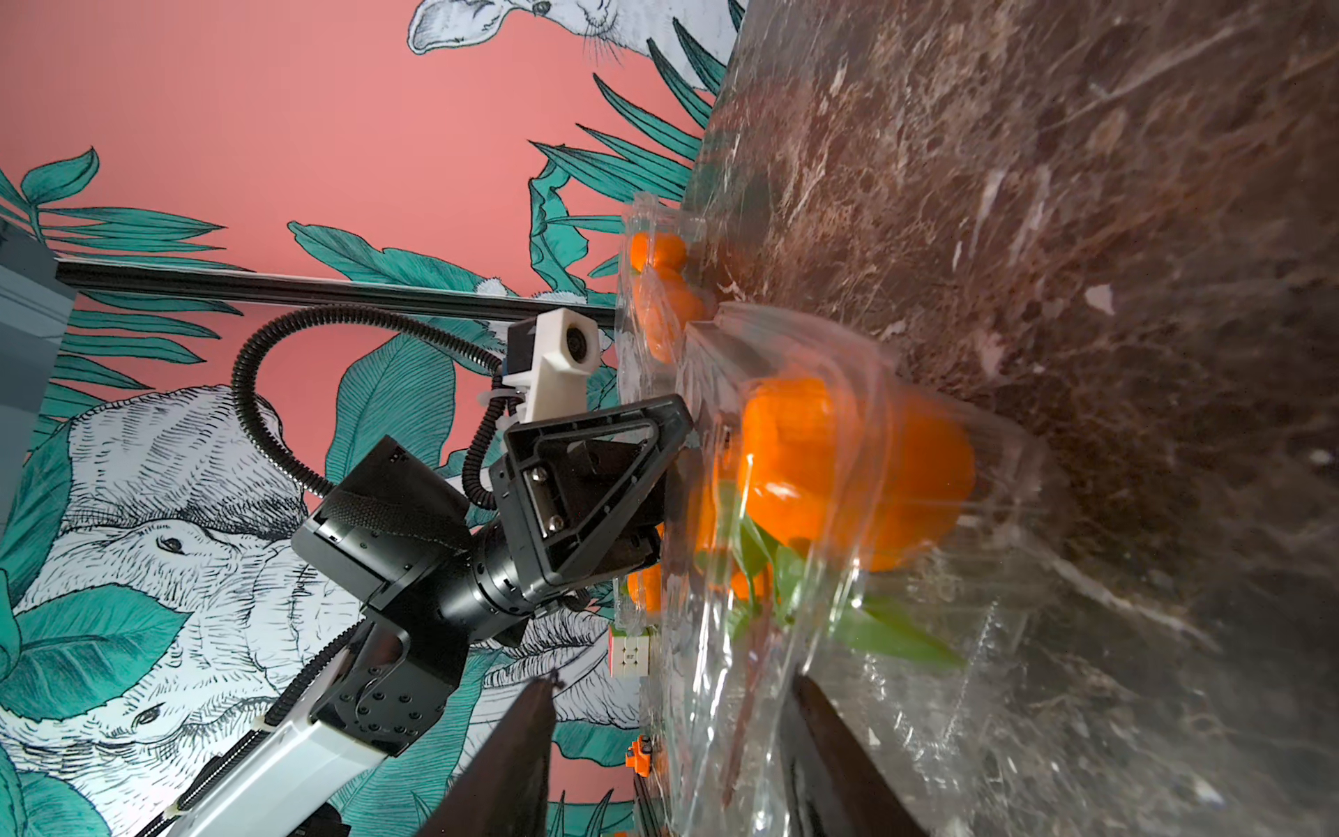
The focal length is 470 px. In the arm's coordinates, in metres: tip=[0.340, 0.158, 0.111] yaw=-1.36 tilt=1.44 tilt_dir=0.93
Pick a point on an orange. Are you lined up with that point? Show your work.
Orange: at (671, 251)
Spot straight below the gripper: (1082, 691)
Offset right in the image ≈ -0.265 m
Offset up in the image ≈ 0.345 m
Image right, in the arm's axes = (cos(yaw), sin(yaw)) = (cos(-1.36), sin(-1.36)) = (0.209, -0.978)
Image up, in the arm's axes = (-sin(yaw), cos(yaw)) = (0.978, 0.209)
Move = offset right · image right + offset up · image up = -0.265 · (0.209, -0.978) + 0.345 · (0.978, 0.209) = (0.282, 0.331) m
New position = tip + move = (0.340, 0.158) + (0.282, 0.331) = (0.622, 0.489) m
Length of the move = √(0.282² + 0.331²) = 0.435 m
Lined up (within 0.02 m)? 0.435 ≥ 0.02, so no
